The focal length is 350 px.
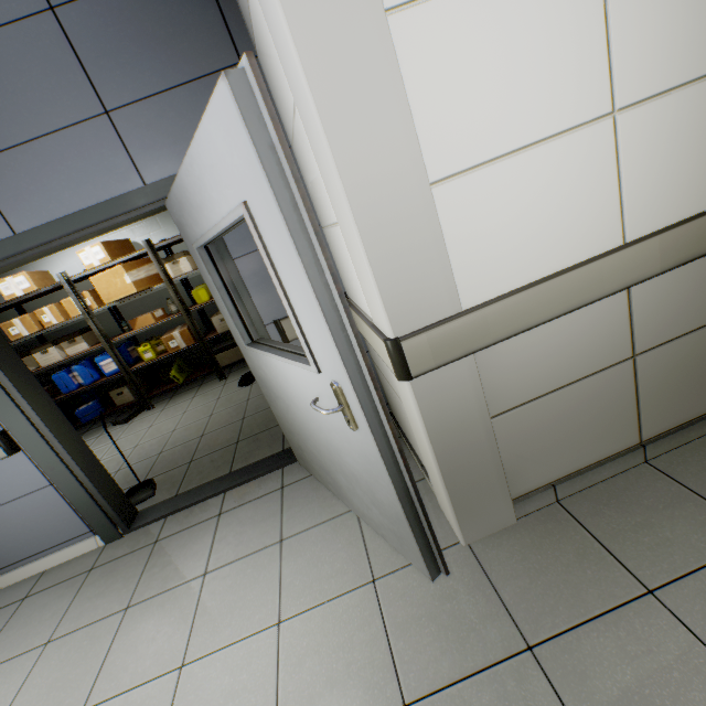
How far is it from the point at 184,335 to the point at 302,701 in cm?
493

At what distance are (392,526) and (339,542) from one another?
0.51m

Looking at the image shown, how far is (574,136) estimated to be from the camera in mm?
1263

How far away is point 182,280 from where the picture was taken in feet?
18.9

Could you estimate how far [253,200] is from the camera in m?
1.14

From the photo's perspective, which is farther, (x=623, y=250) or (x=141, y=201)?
(x=141, y=201)

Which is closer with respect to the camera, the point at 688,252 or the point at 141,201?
the point at 688,252

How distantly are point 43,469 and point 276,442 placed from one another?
1682 mm

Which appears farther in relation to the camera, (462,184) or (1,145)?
(1,145)

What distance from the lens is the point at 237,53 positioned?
6.64ft

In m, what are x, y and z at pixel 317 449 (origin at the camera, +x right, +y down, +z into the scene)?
(-0.21, 0.57, 2.10)

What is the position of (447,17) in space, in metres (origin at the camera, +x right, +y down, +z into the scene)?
(0.29, -1.03, 1.09)

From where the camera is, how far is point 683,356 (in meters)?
1.66

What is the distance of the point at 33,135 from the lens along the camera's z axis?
1.98 meters

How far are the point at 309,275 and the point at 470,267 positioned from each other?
2.09ft

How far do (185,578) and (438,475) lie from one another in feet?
5.76

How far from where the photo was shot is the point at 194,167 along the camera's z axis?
1406 millimetres

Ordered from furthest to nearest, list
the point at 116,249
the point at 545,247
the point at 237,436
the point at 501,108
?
the point at 116,249 → the point at 237,436 → the point at 545,247 → the point at 501,108

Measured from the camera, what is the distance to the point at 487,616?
144 cm

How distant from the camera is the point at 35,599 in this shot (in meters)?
2.51

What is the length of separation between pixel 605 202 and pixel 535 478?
125 centimetres

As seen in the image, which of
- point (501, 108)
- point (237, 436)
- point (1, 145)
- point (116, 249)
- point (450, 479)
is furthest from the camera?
point (116, 249)

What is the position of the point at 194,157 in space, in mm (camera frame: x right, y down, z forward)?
(-607, -751, 1354)
